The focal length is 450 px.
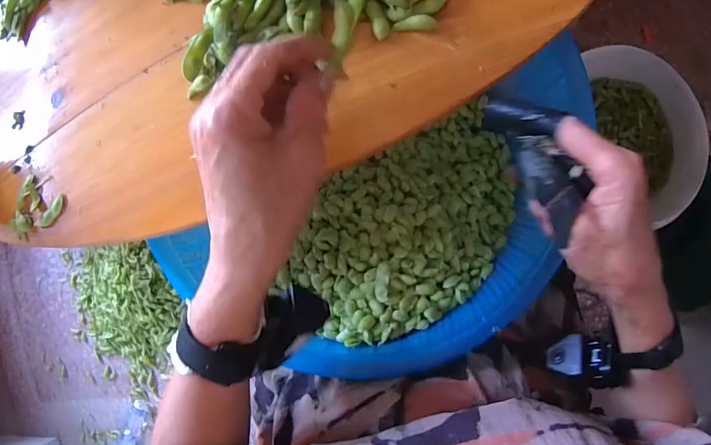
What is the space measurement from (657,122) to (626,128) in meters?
0.070

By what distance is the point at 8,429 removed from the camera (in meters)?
1.149

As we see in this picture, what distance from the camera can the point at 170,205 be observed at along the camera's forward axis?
0.317 meters

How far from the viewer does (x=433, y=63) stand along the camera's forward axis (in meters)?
0.279

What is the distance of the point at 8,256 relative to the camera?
1182 millimetres

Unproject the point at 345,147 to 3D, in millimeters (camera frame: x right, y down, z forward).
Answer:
(-6, -48, 285)

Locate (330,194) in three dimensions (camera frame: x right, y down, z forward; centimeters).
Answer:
(-2.4, -2.6, 42.1)

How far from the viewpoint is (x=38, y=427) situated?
3.726 feet

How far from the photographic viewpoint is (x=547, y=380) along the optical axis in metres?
0.334

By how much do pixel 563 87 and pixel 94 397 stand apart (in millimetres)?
1358

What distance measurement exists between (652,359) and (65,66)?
521mm

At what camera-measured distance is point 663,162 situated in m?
0.691

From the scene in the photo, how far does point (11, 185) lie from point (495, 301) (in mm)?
444

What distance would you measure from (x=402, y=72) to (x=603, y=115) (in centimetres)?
63.1

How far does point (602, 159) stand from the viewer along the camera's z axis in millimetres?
224

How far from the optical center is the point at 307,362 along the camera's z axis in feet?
1.255

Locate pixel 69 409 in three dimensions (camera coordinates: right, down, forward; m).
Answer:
(-0.880, 0.582, 1.109)
